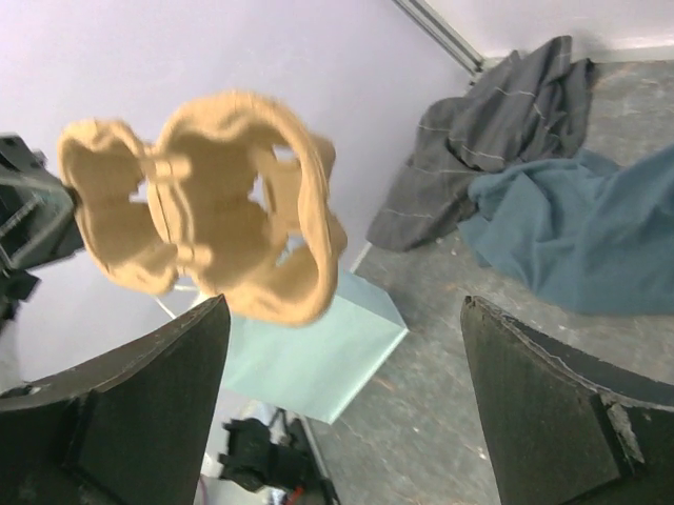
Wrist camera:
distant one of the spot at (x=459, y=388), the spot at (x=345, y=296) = The spot at (x=345, y=296).
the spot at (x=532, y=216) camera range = 21.0 inches.
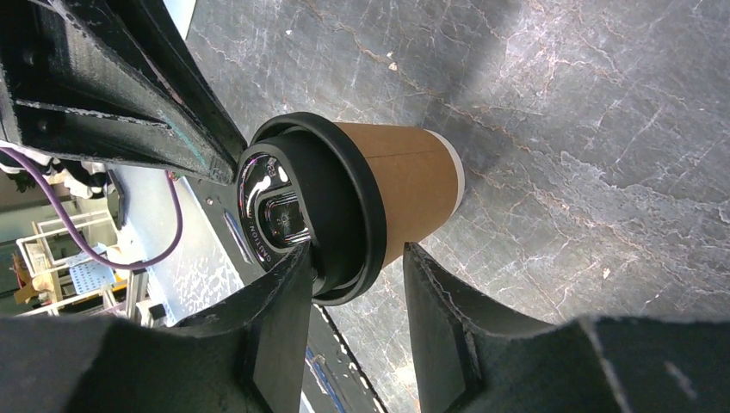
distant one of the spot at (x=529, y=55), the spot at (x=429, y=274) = The spot at (x=529, y=55).
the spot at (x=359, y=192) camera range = 5.5 inches.
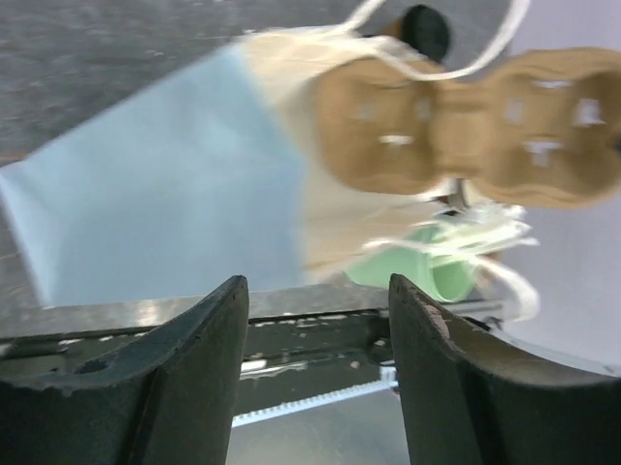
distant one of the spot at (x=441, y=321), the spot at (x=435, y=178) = The spot at (x=435, y=178).
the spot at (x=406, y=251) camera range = 20.2 inches.
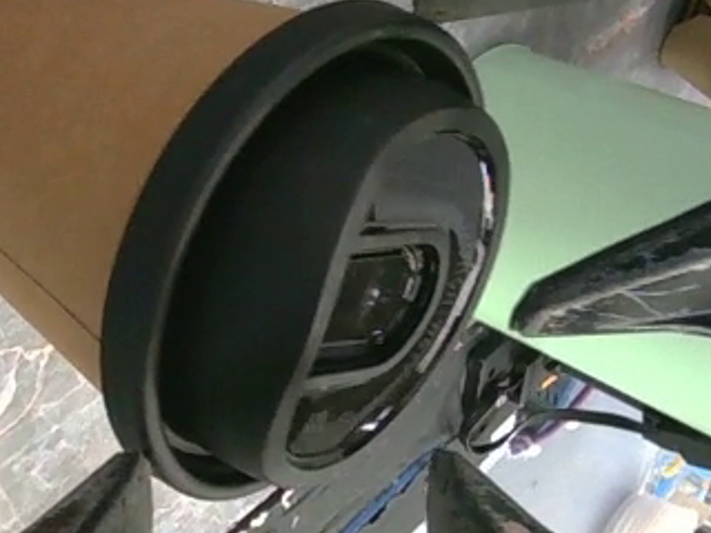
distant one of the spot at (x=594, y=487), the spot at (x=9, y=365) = The spot at (x=594, y=487).
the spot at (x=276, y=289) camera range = 5.1 inches.
